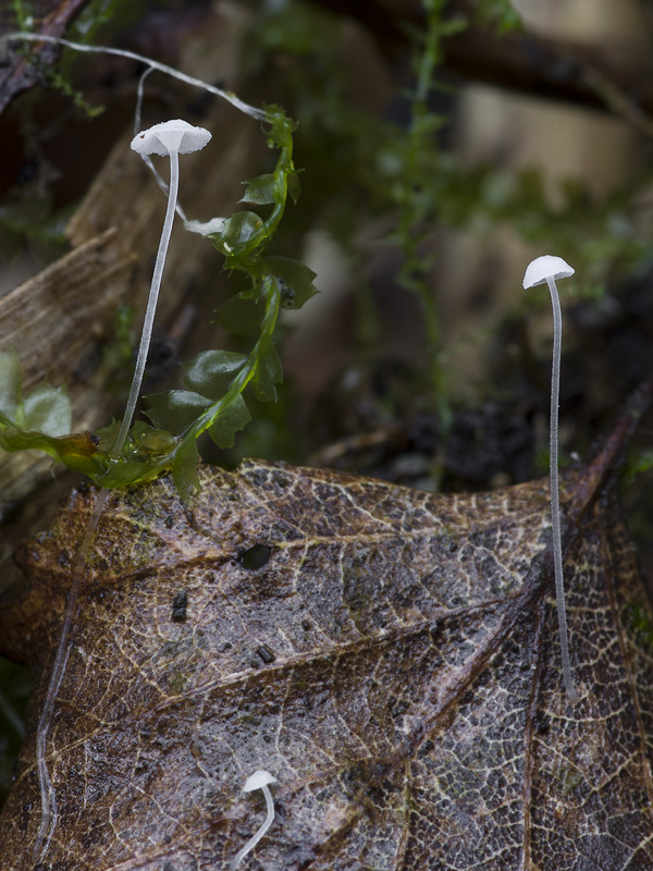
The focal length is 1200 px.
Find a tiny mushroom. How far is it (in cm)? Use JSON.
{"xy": [530, 280], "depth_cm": 6.6}
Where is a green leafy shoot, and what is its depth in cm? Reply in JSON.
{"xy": [241, 319], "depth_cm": 7.2}
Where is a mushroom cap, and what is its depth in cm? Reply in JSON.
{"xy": [171, 138], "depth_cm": 6.6}
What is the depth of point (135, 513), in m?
0.068
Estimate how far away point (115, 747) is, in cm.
6.5
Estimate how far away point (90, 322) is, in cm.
8.1
